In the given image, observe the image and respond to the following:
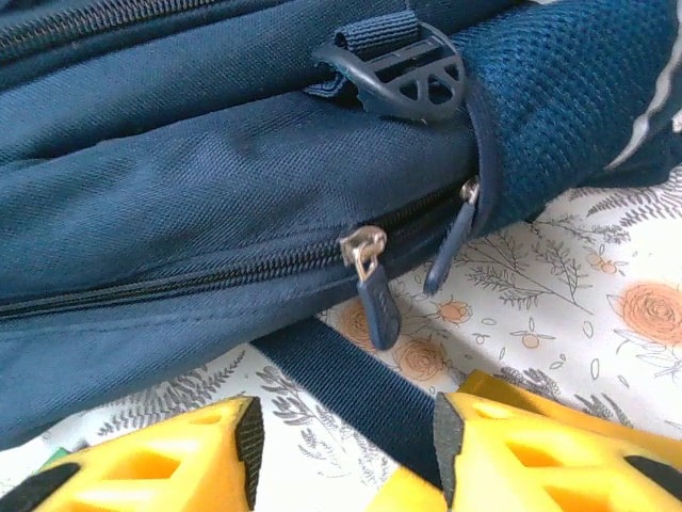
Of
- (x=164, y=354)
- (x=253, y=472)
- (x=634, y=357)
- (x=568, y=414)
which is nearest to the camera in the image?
(x=253, y=472)

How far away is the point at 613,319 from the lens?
0.24m

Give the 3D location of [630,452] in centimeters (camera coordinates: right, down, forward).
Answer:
(4.5, 3.1, 6.4)

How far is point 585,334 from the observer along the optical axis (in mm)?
239

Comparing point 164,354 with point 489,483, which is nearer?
point 489,483

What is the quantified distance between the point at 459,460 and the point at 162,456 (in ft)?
0.19

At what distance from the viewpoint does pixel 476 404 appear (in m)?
0.08

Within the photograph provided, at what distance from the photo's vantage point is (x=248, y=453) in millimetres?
89

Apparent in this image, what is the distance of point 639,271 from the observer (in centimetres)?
25.9

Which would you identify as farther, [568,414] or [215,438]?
[568,414]

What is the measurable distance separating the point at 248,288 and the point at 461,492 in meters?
0.09

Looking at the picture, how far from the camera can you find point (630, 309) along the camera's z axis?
244mm

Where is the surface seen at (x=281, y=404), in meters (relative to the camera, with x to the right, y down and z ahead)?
(-0.037, 0.088, 0.246)

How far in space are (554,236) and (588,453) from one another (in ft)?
0.82

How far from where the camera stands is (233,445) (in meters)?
0.08

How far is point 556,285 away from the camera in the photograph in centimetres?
26.3

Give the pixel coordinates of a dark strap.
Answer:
[320, 368]

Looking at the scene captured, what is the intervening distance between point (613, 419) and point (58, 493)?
0.779ft
